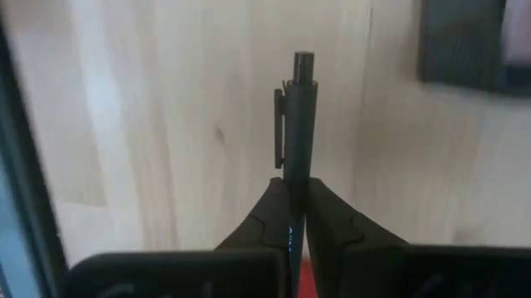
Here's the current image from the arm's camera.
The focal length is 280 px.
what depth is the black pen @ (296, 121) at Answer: 0.083m
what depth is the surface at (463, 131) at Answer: 0.115m
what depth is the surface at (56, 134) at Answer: 0.174m
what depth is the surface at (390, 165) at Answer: 0.127m
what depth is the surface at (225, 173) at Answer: 0.150m
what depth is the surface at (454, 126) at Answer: 0.116m
